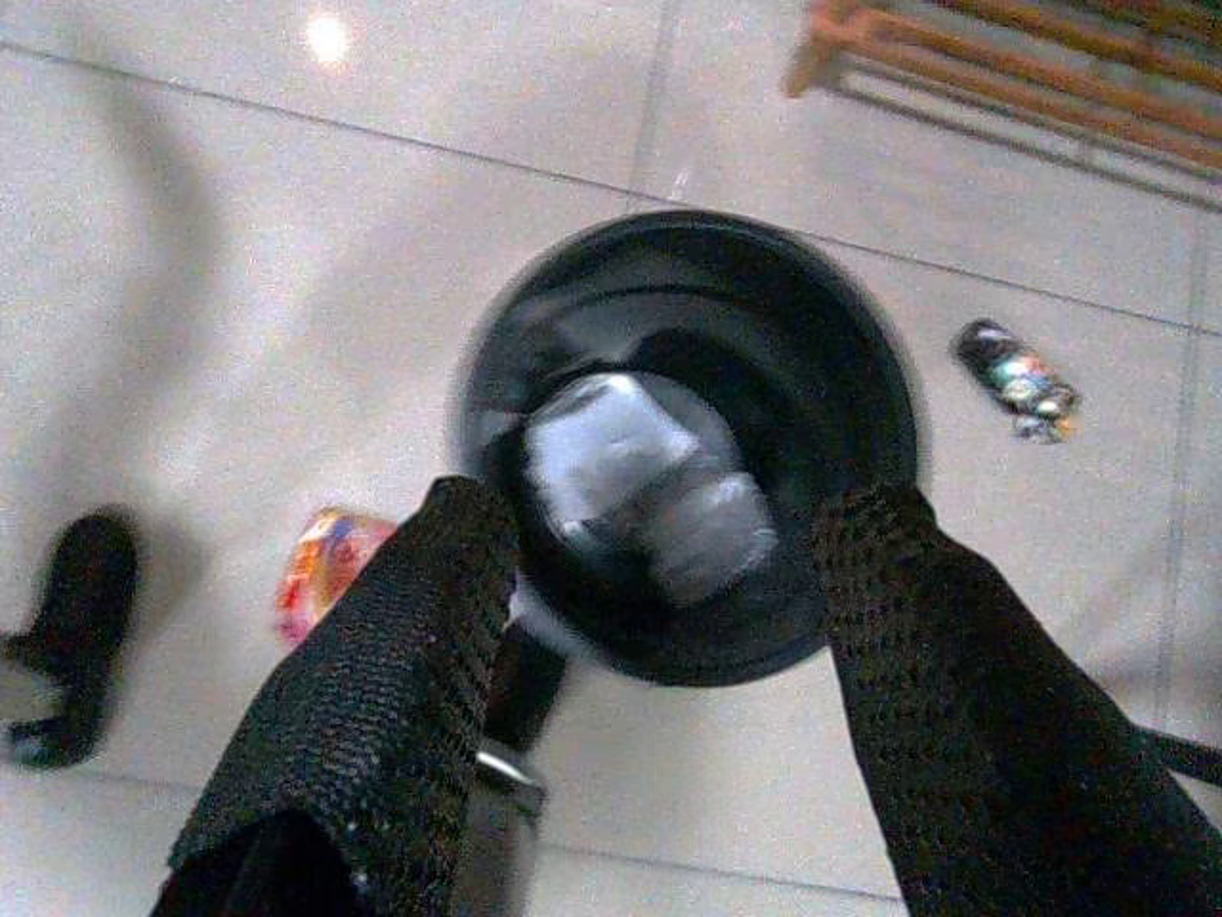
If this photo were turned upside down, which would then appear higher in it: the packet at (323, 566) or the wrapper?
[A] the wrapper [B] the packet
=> B
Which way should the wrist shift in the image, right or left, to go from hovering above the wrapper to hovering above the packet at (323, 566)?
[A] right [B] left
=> B
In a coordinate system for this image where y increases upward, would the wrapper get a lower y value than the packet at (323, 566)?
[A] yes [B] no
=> B
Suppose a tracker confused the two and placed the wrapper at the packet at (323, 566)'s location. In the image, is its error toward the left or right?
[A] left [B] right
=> A
